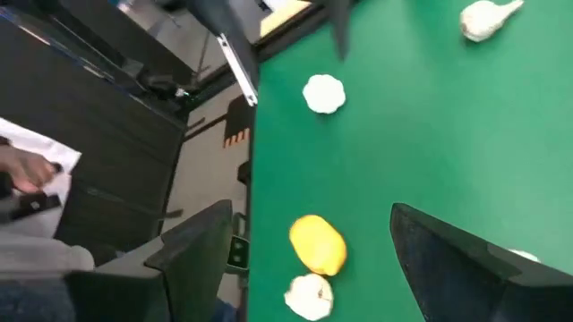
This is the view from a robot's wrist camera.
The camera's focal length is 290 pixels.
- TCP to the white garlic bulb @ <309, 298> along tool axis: 13.2 cm.
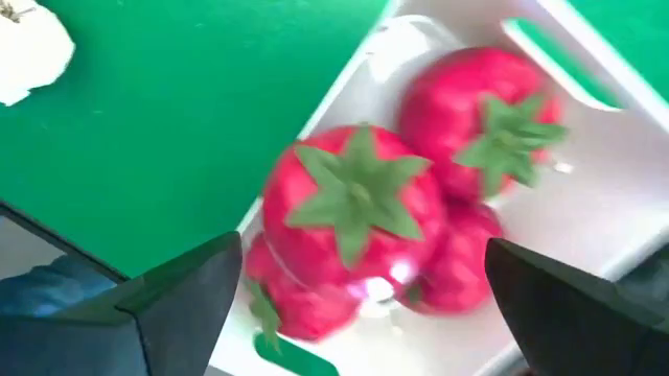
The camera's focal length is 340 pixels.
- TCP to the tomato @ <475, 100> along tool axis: 5.0 cm.
